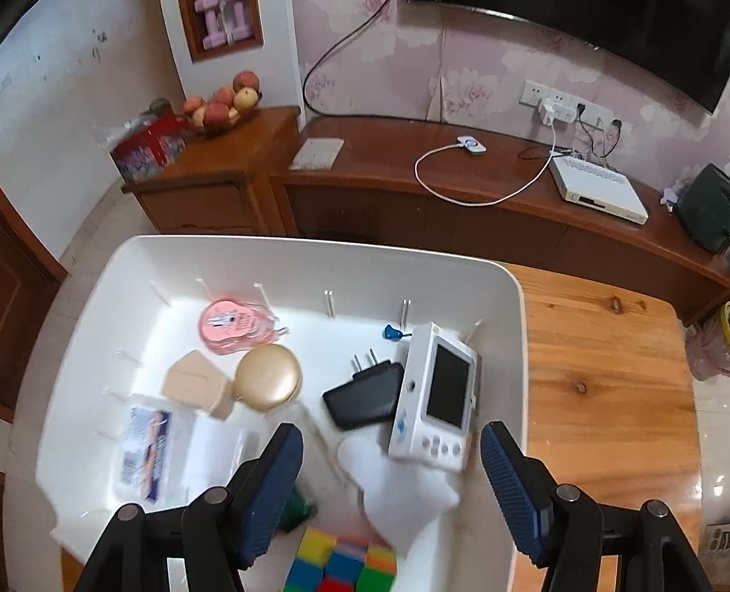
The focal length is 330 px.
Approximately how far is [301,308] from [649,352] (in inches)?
13.44

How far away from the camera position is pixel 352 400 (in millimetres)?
208

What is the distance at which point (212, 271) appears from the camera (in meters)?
0.25

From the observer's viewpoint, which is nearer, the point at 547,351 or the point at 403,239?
the point at 547,351

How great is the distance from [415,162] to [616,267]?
72.6 centimetres

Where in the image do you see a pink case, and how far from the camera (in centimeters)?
(231, 324), 25.1 centimeters

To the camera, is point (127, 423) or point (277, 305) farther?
point (277, 305)

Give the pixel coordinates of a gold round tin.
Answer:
(268, 376)

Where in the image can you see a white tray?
[94,296]

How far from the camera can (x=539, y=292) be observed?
0.28m

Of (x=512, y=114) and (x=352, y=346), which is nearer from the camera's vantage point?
(x=352, y=346)

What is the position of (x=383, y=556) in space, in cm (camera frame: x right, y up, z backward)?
(0.7, -13.1, -12.8)

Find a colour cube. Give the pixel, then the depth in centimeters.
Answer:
(338, 585), 11.7 centimeters

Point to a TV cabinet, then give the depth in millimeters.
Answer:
(495, 200), 795 millimeters

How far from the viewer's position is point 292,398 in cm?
22.4

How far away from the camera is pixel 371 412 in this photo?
0.669 feet

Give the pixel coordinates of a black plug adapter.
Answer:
[364, 395]

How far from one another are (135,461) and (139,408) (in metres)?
0.04

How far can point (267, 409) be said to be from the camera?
21.8 centimetres

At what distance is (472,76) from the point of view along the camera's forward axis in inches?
33.25

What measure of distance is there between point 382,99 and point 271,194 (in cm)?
50.9

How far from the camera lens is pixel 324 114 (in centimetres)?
107.9

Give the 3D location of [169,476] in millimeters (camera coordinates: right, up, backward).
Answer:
(-140, -118, -174)
